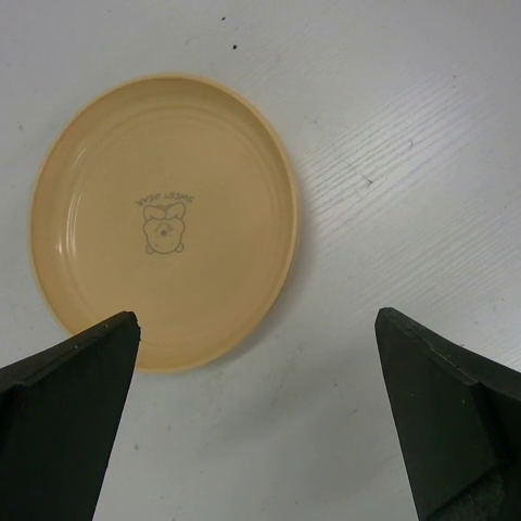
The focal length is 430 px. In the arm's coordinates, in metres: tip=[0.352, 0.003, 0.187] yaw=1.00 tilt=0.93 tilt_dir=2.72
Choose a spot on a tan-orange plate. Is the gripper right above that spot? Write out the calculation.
Tan-orange plate: at (166, 217)
Going straight down, the gripper lands at: (310, 299)
Gap right in the image ~ -0.097 m
Gap up in the image ~ 0.059 m
Image right, in the arm's axes = (cos(yaw), sin(yaw)) = (cos(1.00), sin(1.00)) = (0.540, 0.841)
Image up, in the arm's axes = (-sin(yaw), cos(yaw)) = (-0.841, 0.540)
Move = gap right * image right + gap up * image up = -0.097 * (0.540, 0.841) + 0.059 * (-0.841, 0.540) = (-0.102, -0.050) m
New position = tip + move = (0.352, 0.003) + (-0.102, -0.050) = (0.250, -0.047) m
Length of the move = sqrt((-0.102)**2 + (-0.050)**2) = 0.114 m
Lined up (within 0.02 m)? 0.114 >= 0.02, so no
